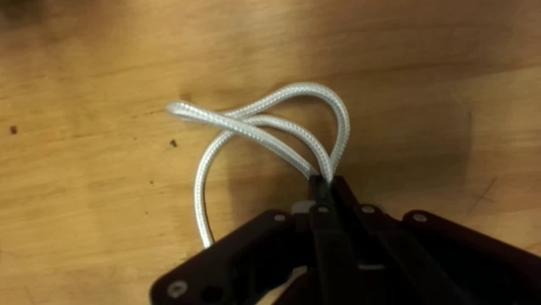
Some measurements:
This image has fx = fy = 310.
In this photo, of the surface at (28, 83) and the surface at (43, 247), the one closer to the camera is the surface at (28, 83).
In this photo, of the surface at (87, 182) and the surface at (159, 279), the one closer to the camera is the surface at (159, 279).
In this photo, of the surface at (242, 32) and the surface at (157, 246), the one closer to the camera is the surface at (242, 32).
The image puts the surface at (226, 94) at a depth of 16.4 cm.
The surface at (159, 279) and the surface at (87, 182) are 12.3 cm apart.
